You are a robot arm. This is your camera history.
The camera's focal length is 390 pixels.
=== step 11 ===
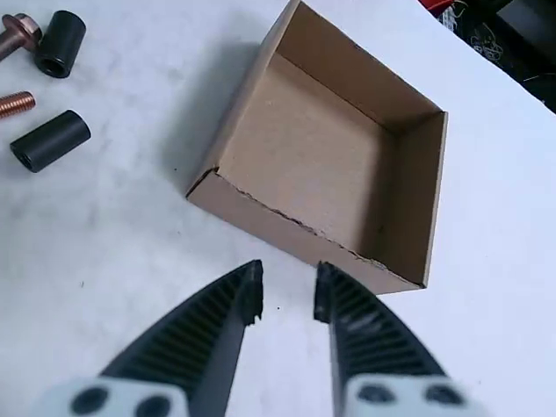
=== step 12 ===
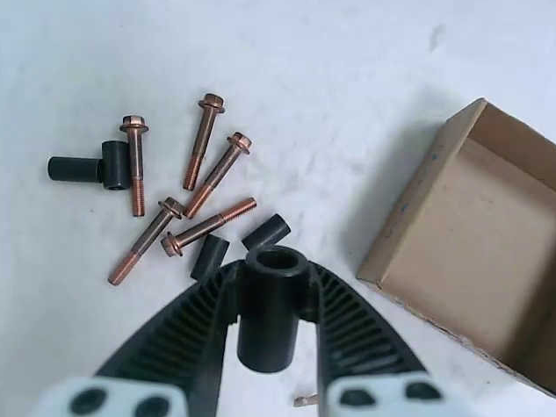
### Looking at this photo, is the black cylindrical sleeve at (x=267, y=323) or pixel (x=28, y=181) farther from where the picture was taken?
pixel (x=28, y=181)

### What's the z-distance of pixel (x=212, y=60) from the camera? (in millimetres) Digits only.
306

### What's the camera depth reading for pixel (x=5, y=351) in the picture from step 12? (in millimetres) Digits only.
277

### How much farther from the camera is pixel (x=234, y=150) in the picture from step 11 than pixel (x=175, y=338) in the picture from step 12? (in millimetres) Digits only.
186

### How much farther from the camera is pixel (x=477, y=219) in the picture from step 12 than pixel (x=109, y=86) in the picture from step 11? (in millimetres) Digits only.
64

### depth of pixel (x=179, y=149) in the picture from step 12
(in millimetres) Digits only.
299

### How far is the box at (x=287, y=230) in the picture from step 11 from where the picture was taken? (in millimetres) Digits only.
243

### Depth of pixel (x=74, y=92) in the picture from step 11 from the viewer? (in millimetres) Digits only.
234

